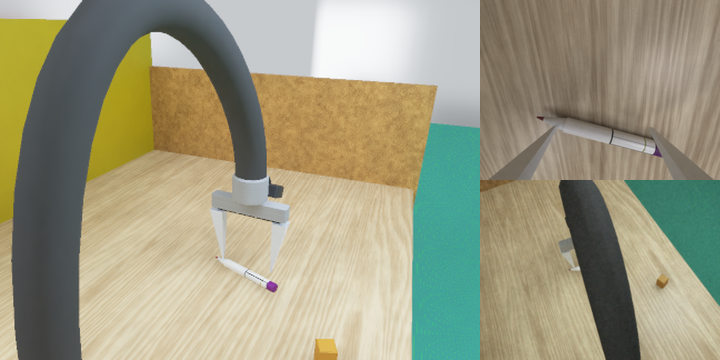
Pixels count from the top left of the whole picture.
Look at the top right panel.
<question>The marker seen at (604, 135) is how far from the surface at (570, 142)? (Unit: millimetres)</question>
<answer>Roughly 50 mm.</answer>
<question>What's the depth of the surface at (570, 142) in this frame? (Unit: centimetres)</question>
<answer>Roughly 15.6 cm.</answer>
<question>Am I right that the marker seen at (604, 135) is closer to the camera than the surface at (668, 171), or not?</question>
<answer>Yep.</answer>
